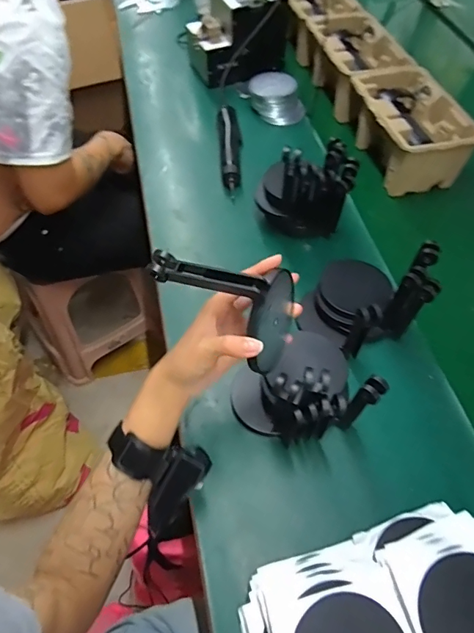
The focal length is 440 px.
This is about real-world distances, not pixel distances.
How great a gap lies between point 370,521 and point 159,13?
4.047 feet

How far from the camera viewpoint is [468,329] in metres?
0.90

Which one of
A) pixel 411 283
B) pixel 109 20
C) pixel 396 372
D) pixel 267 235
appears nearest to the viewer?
pixel 411 283

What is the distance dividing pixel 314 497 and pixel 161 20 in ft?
3.78

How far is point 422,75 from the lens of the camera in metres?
0.79

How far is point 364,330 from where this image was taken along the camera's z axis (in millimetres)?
532

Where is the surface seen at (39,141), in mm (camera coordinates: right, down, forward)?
(-294, -260, 660)

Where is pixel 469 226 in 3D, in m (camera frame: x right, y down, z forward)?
(0.520, -0.201, 0.990)

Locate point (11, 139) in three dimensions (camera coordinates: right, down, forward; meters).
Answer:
(-0.324, -0.255, 0.638)

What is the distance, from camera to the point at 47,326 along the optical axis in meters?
1.13

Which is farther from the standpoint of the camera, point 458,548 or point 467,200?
point 467,200

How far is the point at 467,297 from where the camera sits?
0.93 metres

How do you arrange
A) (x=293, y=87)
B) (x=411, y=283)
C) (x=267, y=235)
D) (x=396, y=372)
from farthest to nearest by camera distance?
(x=293, y=87)
(x=267, y=235)
(x=396, y=372)
(x=411, y=283)

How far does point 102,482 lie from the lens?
1.365 feet

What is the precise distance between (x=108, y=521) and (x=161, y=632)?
0.25 m

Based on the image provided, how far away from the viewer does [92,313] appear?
4.798 ft

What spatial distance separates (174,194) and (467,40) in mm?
953

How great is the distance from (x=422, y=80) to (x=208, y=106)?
1.336ft

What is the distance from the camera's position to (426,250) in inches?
20.49

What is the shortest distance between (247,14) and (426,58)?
0.70 meters

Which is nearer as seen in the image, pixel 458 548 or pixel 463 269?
pixel 458 548

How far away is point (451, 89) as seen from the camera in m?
1.23

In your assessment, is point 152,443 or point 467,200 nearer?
point 152,443
